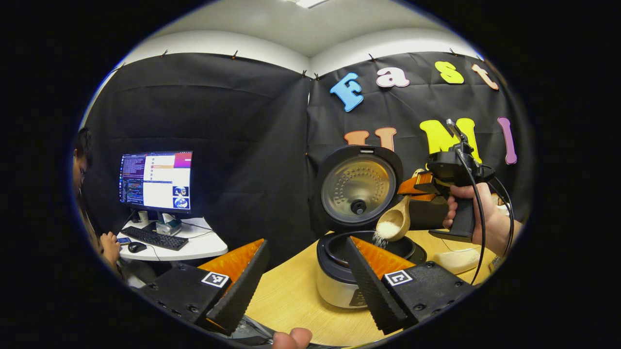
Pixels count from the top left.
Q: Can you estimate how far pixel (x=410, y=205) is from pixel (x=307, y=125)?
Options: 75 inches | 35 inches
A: 35 inches
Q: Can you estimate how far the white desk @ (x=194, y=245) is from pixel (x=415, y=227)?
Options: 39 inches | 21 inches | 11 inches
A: 39 inches
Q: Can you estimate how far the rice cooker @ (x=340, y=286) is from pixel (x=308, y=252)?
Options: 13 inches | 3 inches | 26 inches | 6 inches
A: 13 inches
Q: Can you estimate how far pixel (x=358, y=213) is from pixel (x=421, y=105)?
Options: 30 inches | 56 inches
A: 30 inches
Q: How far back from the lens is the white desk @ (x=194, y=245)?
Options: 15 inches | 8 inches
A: 15 inches
